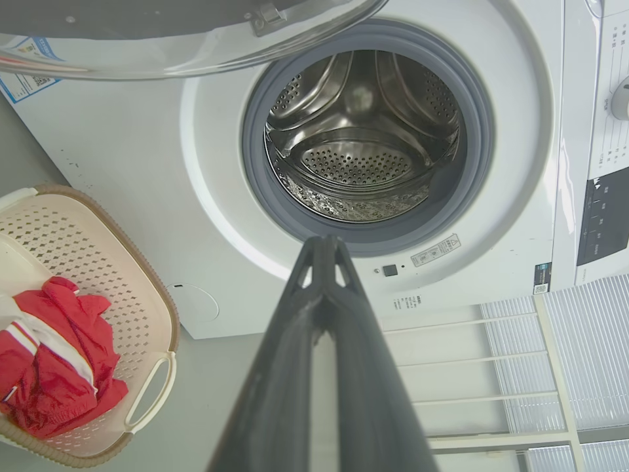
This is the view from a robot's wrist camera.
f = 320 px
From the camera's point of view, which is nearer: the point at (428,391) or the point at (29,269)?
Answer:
the point at (29,269)
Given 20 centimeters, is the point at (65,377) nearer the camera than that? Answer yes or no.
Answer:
no
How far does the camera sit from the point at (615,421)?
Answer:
155.5 centimeters
